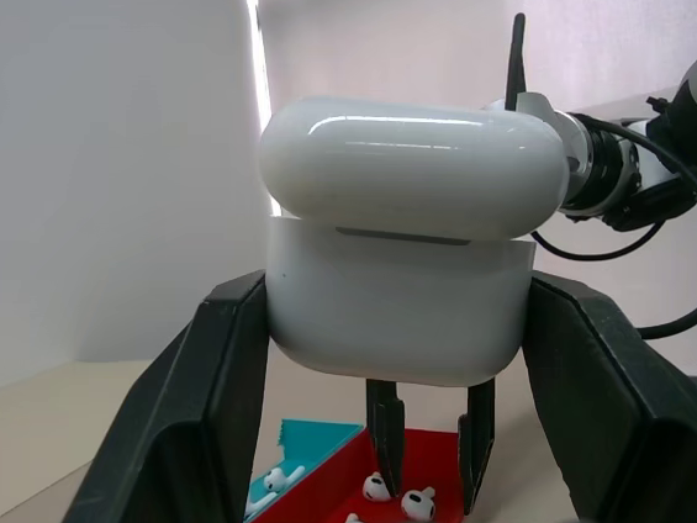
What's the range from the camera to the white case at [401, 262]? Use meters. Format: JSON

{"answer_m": 0.087}

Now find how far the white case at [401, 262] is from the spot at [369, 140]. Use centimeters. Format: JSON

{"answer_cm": 2.4}

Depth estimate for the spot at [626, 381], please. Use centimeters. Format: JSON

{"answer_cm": 6.2}

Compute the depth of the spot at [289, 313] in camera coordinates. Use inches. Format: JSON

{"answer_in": 3.6}

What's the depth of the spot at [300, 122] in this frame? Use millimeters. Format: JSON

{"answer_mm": 73}

